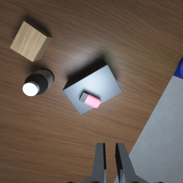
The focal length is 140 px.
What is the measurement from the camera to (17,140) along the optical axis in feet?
1.599

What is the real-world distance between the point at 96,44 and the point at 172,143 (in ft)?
5.181

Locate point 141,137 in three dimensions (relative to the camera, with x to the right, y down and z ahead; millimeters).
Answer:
(540, 499, 1431)

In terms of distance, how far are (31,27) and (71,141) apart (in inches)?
14.73

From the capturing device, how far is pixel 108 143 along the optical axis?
0.507 metres

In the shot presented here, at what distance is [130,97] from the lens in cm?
44.7

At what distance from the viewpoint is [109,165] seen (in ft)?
1.779

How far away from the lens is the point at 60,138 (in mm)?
492

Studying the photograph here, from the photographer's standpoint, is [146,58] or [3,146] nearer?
[146,58]

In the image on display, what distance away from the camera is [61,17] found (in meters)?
0.366

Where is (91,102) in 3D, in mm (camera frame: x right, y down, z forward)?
(1, 27, 330)

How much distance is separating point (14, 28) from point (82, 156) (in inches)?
18.31

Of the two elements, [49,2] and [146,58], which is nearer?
[49,2]

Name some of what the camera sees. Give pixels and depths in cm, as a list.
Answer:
- box [93, 84]: 33.5 cm
- block [31, 41]: 32.9 cm
- bottle [38, 82]: 32.3 cm
- plug [90, 99]: 32.7 cm

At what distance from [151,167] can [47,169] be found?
1.504 meters

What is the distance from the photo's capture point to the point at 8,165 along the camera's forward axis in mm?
522

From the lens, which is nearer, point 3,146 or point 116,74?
point 116,74

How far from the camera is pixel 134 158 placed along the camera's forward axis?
152.5cm
